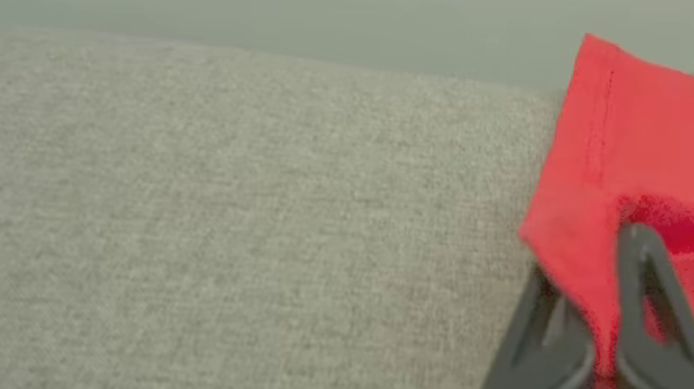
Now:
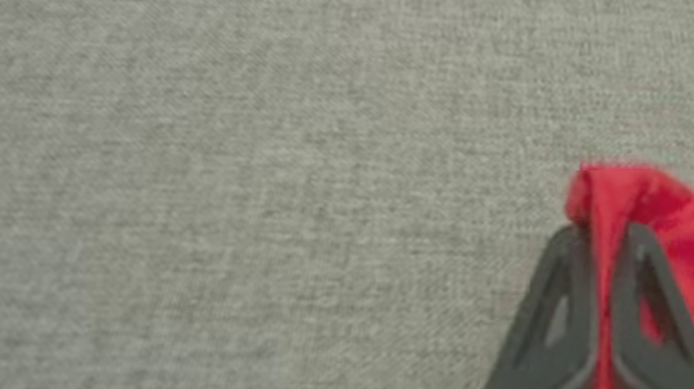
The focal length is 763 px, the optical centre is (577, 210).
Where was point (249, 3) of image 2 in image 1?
[265, 383]
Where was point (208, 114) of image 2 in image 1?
out of view
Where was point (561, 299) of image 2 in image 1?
on the gripper
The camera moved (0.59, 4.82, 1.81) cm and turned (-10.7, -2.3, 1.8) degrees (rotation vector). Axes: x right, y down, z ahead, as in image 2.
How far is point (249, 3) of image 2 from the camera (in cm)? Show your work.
In image 1: (265, 383)
Lens distortion: small
With the camera's turn undone = (265, 383) rotated by (10.7, 2.3, -1.8) degrees = (311, 245)
Parallax in y = 245 − 3 = 242 px
Pixels from centre = 245 − 210 = 35 px
Depth = (focal length × move down − pixels from centre × move ahead) / parallax = (763 × 4.82 − 35 × 1.81) / 242 = (3677.66 − 63.35) / 242 = 3614.31 / 242 = 14.9 cm
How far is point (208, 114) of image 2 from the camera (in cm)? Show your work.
In image 1: out of view, so can't triangulate
Depth ≈ 12.8 cm
